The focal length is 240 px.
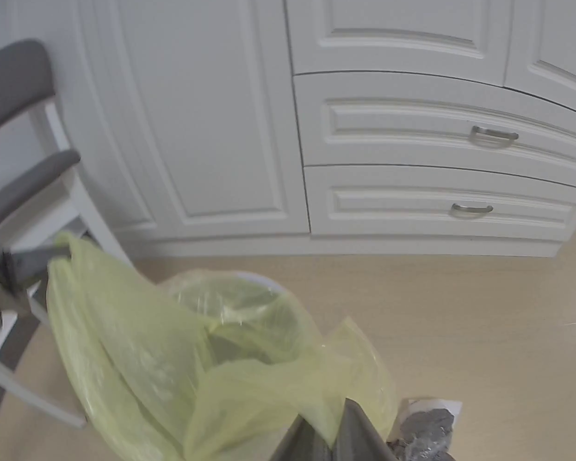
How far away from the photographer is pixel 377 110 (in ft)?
1.37

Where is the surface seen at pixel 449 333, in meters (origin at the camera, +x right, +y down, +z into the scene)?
(0.338, 0.207, 0.399)

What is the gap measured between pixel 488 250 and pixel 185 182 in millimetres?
835

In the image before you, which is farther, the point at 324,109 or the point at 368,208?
the point at 368,208

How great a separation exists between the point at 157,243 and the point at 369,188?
0.66 m

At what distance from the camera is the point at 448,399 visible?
294 millimetres

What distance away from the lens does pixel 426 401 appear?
0.934 ft

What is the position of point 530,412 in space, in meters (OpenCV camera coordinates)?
(0.438, 0.314, 0.215)

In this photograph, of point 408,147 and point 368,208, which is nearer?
point 408,147

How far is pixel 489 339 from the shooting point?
0.36 metres

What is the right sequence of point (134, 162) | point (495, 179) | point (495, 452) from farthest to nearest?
1. point (134, 162)
2. point (495, 179)
3. point (495, 452)

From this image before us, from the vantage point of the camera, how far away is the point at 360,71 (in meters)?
0.39

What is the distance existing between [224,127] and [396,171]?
369 millimetres

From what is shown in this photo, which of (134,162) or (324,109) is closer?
(324,109)

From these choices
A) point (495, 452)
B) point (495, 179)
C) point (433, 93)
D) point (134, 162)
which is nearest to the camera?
point (495, 452)

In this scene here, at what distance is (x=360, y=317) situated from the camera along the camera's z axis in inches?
18.85

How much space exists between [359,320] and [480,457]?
1.166 feet

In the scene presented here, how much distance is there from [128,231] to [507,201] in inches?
42.85

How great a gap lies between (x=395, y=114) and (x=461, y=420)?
56.9cm

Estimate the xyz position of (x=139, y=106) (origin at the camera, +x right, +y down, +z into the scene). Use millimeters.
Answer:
(-334, -284, 485)

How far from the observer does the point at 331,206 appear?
56.1cm

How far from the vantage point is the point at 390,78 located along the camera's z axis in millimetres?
378

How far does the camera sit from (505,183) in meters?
0.42
